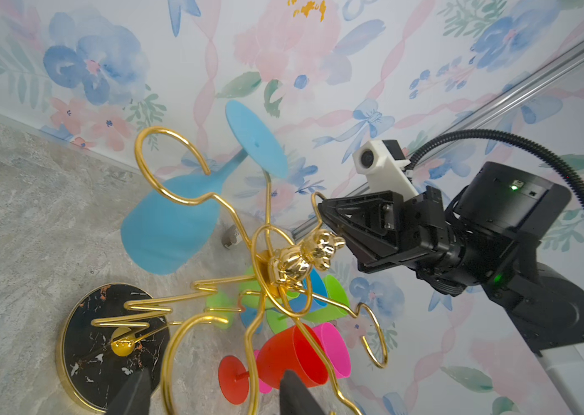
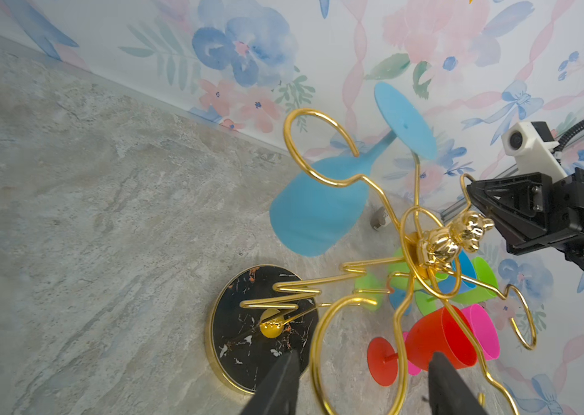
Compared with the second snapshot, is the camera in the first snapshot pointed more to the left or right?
Right.

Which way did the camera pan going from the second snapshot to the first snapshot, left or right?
Right.

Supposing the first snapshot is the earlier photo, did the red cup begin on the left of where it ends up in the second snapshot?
Yes.

